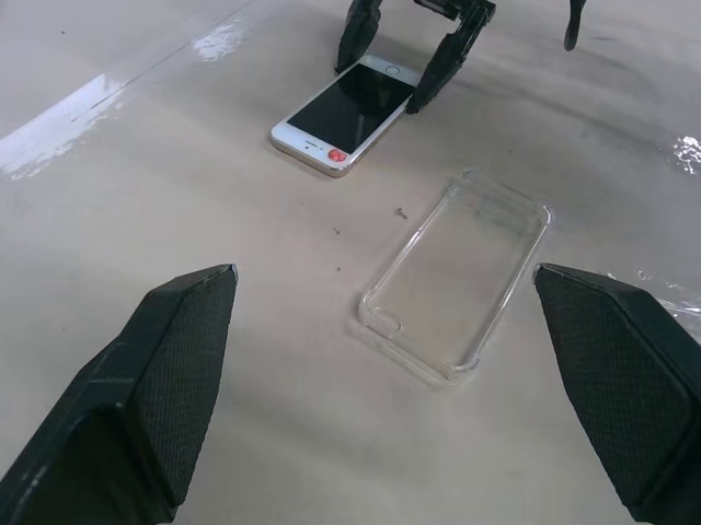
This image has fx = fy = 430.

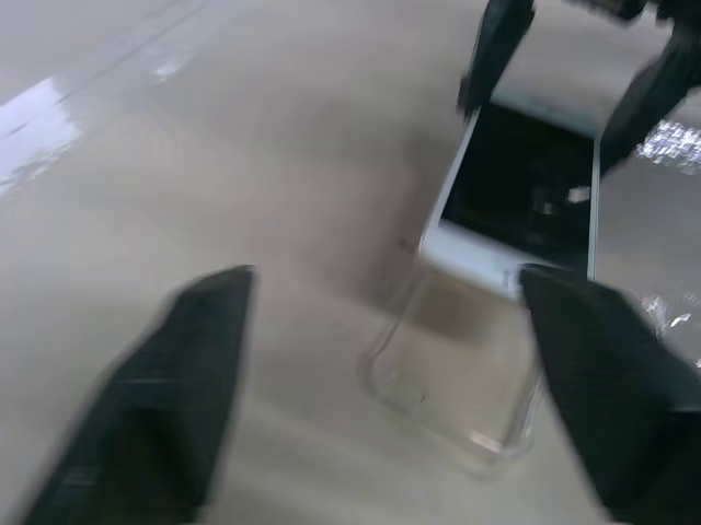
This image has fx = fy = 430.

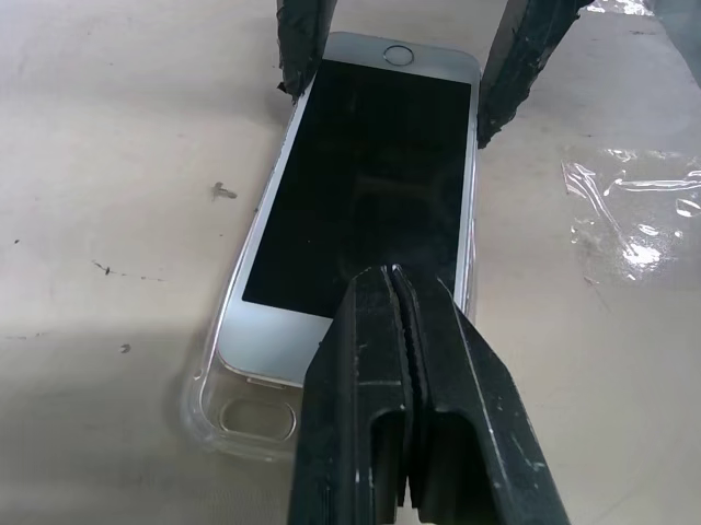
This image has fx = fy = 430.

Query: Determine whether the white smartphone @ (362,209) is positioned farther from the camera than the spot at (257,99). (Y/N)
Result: N
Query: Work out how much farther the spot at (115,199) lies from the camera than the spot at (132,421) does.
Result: 30 millimetres
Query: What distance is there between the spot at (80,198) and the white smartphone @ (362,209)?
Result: 77 millimetres
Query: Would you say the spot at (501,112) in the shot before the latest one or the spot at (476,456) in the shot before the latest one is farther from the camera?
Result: the spot at (501,112) in the shot before the latest one
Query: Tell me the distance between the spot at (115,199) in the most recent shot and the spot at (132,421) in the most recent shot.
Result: 62 millimetres
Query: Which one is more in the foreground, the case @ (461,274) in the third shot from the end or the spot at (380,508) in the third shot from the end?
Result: the spot at (380,508) in the third shot from the end
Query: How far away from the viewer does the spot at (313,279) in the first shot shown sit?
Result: 212 millimetres
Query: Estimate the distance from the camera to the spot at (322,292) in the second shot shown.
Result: 174 millimetres
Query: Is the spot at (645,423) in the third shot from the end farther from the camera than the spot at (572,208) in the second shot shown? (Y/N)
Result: N
